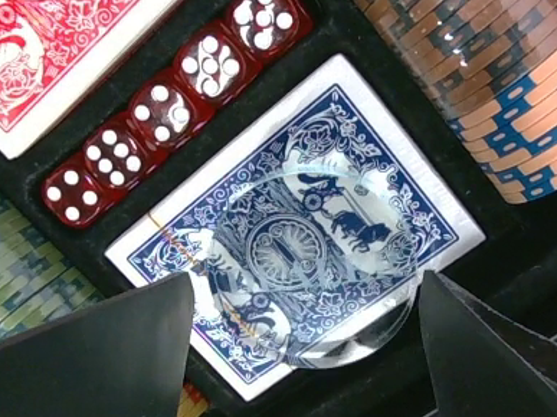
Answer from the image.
the blue deck at pixel (330, 181) side-to-side offset from the gripper axis = 0.7 centimetres to the right.
the blue deck at pixel (330, 181) depth along approach from the fingertips = 2.3 centimetres.
